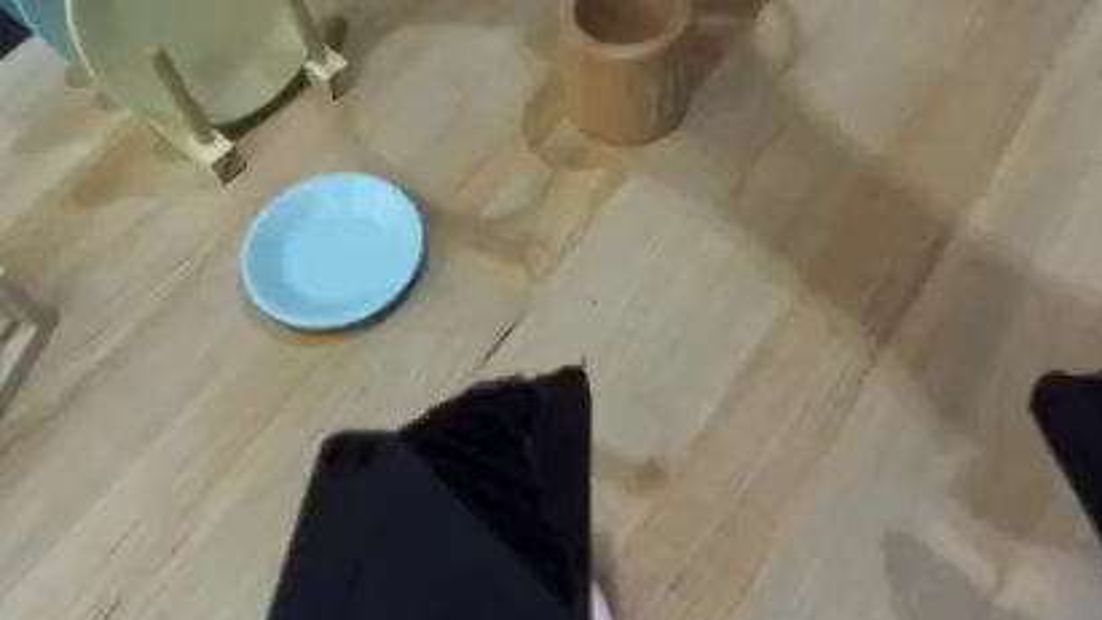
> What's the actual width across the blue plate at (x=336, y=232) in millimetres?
roughly 78 millimeters
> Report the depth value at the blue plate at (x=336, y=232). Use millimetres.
roughly 435 millimeters
